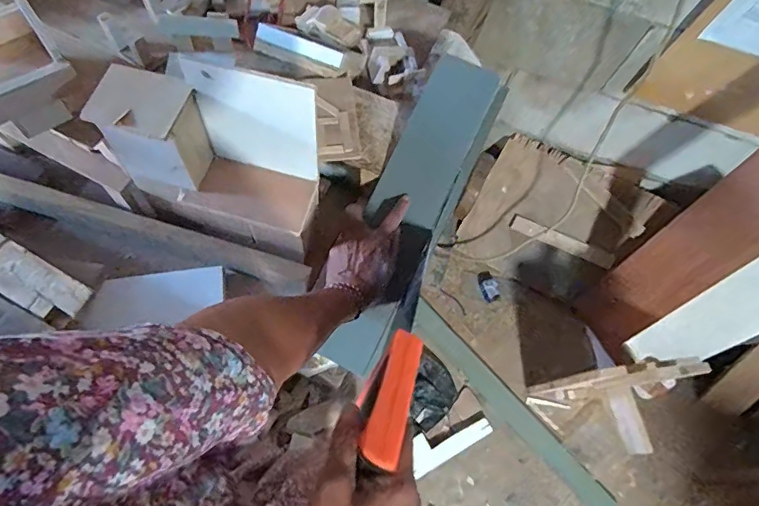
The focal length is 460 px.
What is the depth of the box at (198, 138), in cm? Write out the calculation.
Opposite edges: (81, 111), (319, 180)
True span ≈ 24.3 cm
Apparent span = √((319 − 81)² + (180 − 111)²) = 248 px
Depth = focal length × true span ÷ apparent span = 460 × 24.3 ÷ 248 = 45.1 cm
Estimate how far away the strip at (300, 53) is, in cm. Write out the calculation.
Opposite edges: (255, 34), (345, 67)
True span ≈ 13.2 cm
Apparent span = √((345 − 255)² + (67 − 34)²) = 96 px
Depth = focal length × true span ÷ apparent span = 460 × 13.2 ÷ 96 = 63.2 cm
